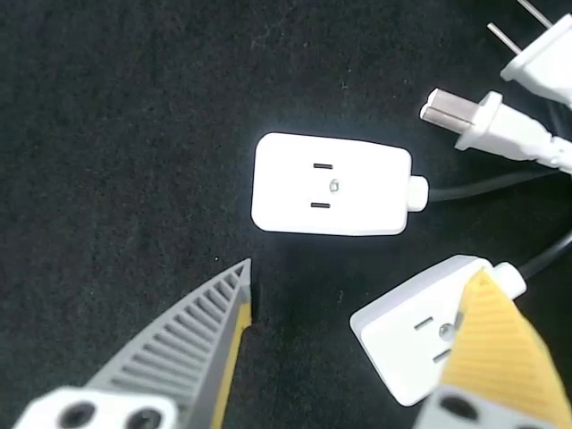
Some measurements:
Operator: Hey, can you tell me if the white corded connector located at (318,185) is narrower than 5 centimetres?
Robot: Yes
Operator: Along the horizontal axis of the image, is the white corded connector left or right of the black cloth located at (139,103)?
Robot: Right
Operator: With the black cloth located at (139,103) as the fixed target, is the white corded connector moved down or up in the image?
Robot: Up
